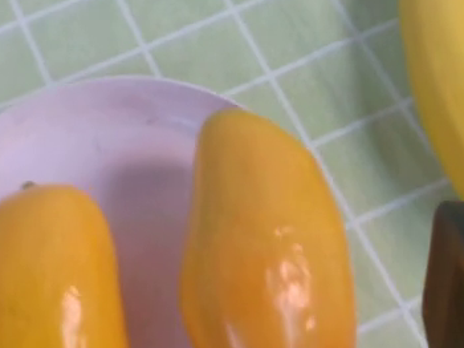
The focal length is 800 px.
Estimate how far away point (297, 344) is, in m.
0.252
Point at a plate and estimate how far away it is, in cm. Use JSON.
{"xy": [117, 137], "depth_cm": 36.3}
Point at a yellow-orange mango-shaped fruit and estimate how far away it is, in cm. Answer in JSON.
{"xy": [267, 286], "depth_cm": 26.0}
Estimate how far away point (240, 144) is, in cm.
30.0
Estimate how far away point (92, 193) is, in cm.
35.2
